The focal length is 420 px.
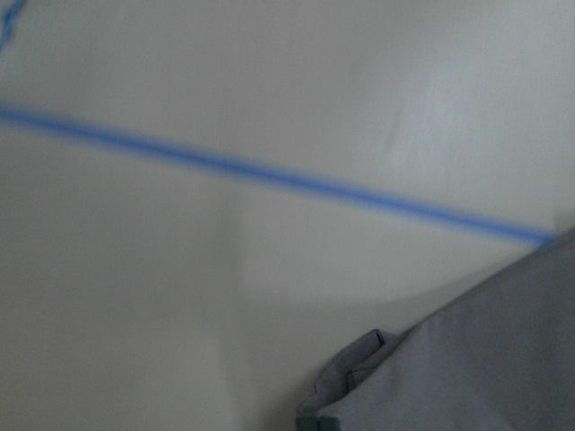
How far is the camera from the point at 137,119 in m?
0.258

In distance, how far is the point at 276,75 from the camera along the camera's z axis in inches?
10.97

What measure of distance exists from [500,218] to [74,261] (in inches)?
10.57

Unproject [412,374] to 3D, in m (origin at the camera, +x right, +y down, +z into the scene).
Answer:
(0.074, 0.093, 0.247)

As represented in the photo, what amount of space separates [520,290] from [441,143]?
0.360ft

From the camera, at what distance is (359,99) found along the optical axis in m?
0.285

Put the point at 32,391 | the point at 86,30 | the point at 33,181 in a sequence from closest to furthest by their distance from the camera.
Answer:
1. the point at 32,391
2. the point at 33,181
3. the point at 86,30

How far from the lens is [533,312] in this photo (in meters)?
0.268

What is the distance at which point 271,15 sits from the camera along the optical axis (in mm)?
288

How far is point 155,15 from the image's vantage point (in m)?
0.274

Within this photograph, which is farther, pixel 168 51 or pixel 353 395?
pixel 168 51

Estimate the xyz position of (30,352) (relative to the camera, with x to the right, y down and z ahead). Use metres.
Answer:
(-0.137, 0.072, 0.222)

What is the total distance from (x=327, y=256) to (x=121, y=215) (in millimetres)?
125

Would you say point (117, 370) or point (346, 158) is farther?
point (346, 158)

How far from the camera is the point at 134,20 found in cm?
27.1

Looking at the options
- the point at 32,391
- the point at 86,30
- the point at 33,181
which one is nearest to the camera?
the point at 32,391

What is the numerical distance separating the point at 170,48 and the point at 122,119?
0.189ft

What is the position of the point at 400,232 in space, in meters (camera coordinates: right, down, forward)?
(0.072, 0.009, 0.268)

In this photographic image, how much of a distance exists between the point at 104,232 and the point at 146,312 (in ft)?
0.171

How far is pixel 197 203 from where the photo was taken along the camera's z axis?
0.827 feet

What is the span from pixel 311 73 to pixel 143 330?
194 mm

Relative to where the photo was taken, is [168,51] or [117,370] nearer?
[117,370]

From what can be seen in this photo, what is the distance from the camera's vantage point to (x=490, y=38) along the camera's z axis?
1.025 feet
